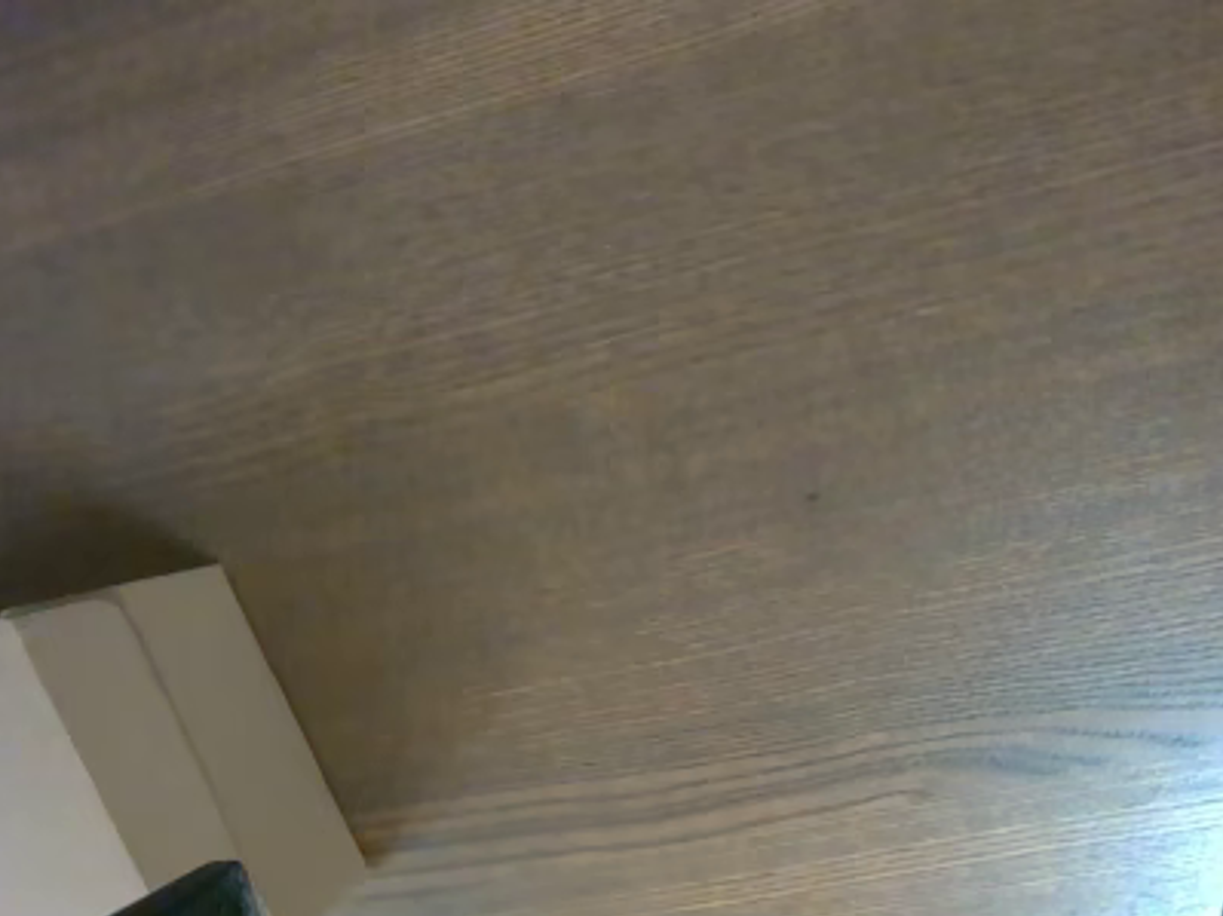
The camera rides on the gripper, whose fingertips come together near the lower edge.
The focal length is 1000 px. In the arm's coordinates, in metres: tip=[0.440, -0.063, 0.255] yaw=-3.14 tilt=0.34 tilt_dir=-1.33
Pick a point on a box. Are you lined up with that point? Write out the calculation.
Box: pixel (72, 761)
Where the gripper would land: (813, 572)
Error right in the image: about -0.207 m
Error up in the image: about -0.045 m
Image right, in the arm's axes = (cos(yaw), sin(yaw)) = (cos(-3.14), sin(-3.14)) = (-1.000, -0.002)
Image up, in the arm's axes = (-sin(yaw), cos(yaw)) = (0.002, -1.000)
Move = error right * image right + error up * image up = -0.207 * (-1.000, -0.002) + (-0.045) * (0.002, -1.000) = (0.207, 0.045) m
New position = tip + move = (0.440, -0.063) + (0.207, 0.045) = (0.647, -0.018) m
Distance to move = sqrt(0.207^2 + 0.045^2) = 0.212 m
Lined up (within 0.02 m)? 0.212 >= 0.02, so no
